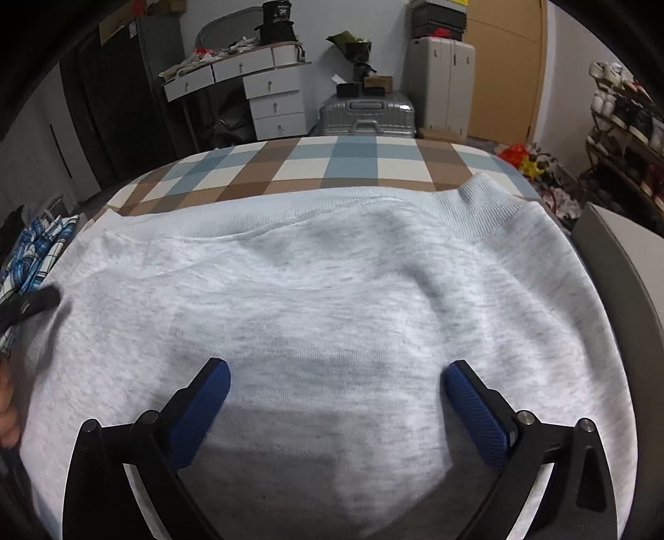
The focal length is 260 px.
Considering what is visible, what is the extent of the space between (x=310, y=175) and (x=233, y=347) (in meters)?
0.236

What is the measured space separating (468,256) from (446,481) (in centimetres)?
11.1

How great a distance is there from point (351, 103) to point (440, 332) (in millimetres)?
1275

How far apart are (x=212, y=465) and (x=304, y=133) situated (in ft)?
5.443

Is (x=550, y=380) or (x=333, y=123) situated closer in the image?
(x=550, y=380)

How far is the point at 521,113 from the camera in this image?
48.30 inches

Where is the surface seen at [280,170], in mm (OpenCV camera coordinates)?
(-77, -148, 298)

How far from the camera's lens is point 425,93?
3.450 ft

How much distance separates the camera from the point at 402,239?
126 millimetres

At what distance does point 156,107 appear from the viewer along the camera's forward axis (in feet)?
3.604

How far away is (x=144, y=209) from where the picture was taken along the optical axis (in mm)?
282

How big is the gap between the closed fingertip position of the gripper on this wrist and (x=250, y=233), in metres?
0.090

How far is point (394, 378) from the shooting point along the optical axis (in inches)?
3.67

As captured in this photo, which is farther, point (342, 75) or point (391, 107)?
point (342, 75)

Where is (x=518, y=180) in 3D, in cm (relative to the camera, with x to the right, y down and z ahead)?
(25.6, -15.0, 27.6)

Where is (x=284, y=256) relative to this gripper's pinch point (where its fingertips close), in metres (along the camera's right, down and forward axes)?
(-0.032, -0.053, 0.012)

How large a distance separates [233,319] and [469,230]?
0.151 m

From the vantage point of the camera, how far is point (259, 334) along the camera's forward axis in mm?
106

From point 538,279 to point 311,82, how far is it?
1774 mm

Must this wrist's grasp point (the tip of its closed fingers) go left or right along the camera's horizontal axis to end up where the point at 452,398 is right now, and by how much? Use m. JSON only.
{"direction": "right", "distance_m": 0.045}

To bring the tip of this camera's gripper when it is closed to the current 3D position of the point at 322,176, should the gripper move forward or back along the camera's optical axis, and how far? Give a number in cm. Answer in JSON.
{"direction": "forward", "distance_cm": 14.5}

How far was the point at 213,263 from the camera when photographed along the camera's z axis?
0.140m

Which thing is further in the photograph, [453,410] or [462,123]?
[462,123]

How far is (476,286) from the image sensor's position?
0.388 ft

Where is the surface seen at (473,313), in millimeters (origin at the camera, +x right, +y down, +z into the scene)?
(63, 13, 108)

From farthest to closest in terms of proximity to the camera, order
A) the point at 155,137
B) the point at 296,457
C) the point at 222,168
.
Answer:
the point at 155,137, the point at 222,168, the point at 296,457

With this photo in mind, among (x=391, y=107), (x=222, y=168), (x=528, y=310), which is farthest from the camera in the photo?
(x=391, y=107)
